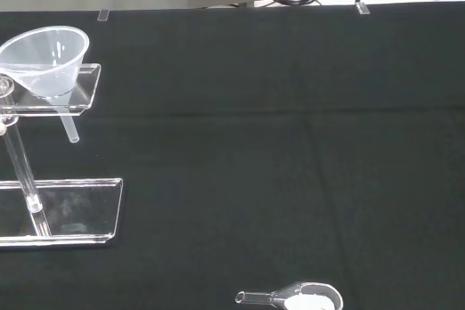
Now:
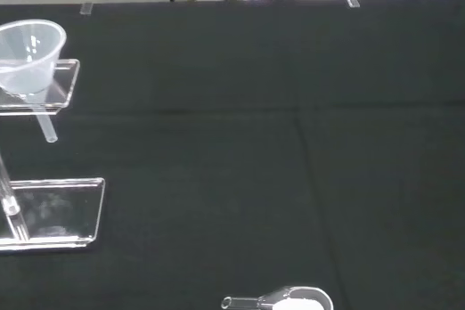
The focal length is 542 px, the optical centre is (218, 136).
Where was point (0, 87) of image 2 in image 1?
[27, 90]
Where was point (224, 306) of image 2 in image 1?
[237, 301]
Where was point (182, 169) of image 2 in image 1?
[196, 170]
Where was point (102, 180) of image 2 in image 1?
[120, 180]
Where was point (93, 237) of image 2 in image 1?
[112, 234]
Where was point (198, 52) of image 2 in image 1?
[211, 57]
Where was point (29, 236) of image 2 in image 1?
[51, 233]
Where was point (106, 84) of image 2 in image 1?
[123, 88]
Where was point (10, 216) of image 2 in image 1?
[33, 214]
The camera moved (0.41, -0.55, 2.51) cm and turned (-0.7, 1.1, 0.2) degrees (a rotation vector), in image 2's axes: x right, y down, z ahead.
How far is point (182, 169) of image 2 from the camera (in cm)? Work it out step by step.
Same point in image 1: (196, 170)
Lens distortion: small
Without the rotation = (196, 170) rotated by (0.7, -1.1, -0.2) degrees = (186, 163)
Parallax in y = 163 - 169 = -6 px, too small to triangulate
Depth ≈ 69.1 cm
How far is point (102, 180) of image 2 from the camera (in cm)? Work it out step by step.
Same point in image 1: (120, 180)
Lens distortion: small
Without the rotation = (120, 180) rotated by (0.7, -1.1, -0.2) degrees = (109, 174)
Parallax in x = 109 - 102 = 7 px, too small to triangulate
Depth ≈ 67.3 cm
